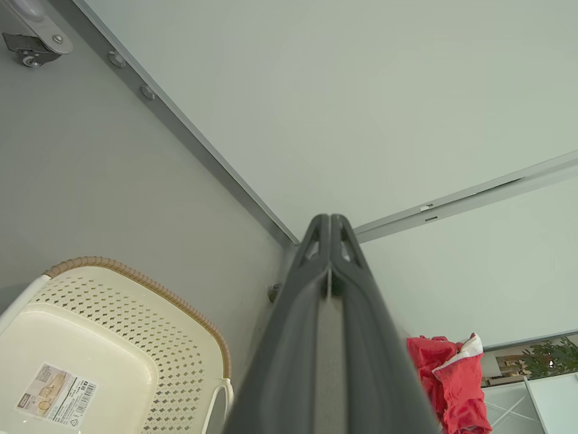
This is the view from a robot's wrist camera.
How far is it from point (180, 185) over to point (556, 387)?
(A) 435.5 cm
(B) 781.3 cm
A
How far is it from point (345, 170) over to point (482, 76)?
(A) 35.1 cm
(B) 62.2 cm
A
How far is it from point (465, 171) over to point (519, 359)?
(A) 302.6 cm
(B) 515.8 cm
B
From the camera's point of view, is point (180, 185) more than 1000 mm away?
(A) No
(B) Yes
A
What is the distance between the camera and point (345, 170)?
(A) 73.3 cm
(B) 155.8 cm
A
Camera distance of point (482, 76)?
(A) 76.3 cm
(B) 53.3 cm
B
